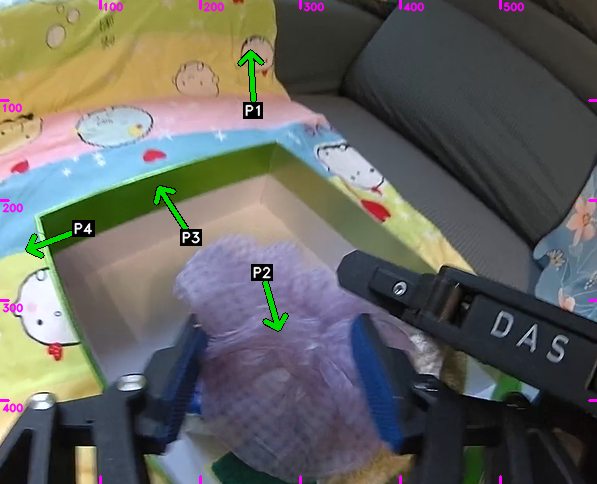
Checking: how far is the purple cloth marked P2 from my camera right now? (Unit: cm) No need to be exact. 12
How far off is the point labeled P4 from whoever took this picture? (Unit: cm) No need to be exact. 20
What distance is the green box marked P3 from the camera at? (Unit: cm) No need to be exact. 21
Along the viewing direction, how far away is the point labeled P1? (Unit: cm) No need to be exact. 49
